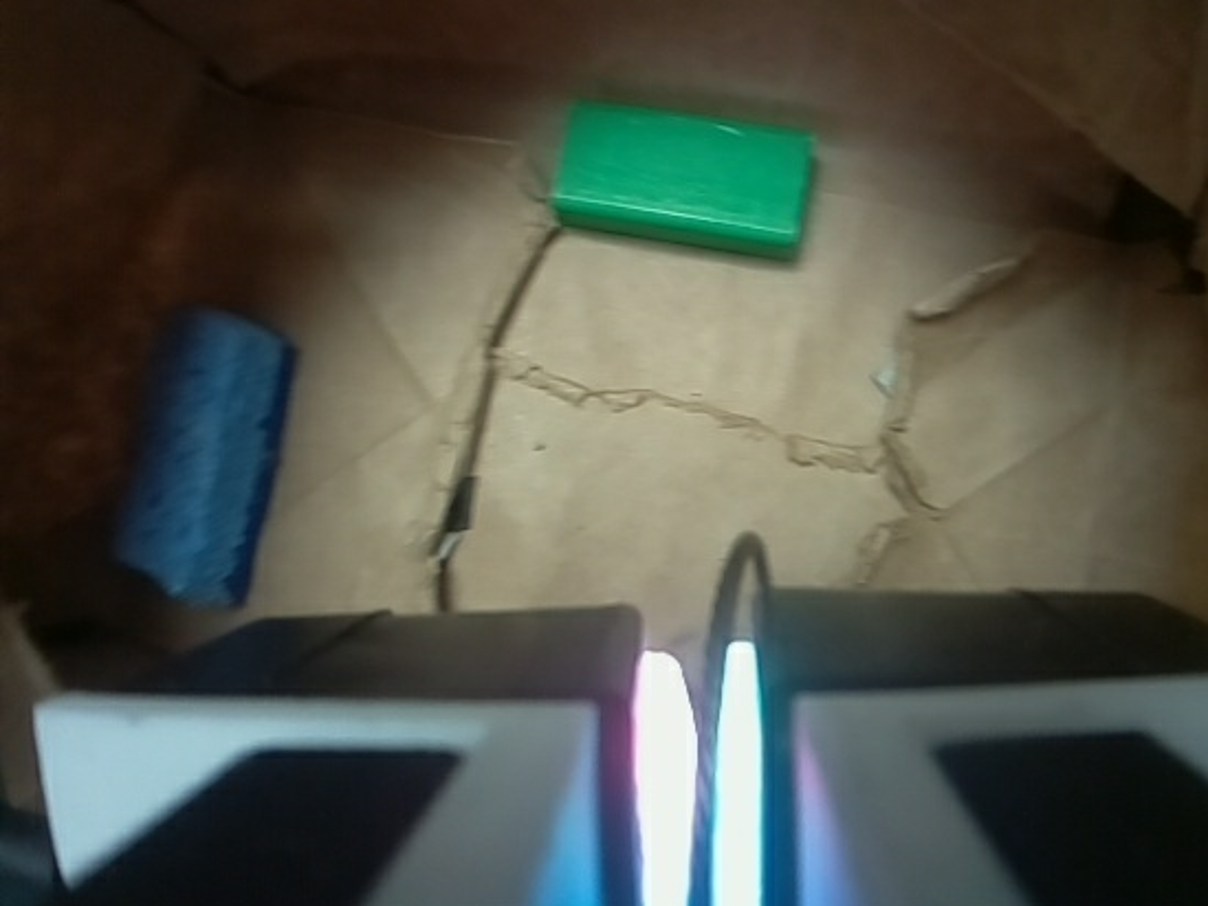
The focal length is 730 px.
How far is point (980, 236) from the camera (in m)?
0.179
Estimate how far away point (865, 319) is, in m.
0.180
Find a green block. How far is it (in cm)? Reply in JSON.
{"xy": [652, 174], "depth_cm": 17.5}
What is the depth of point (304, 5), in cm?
16.4
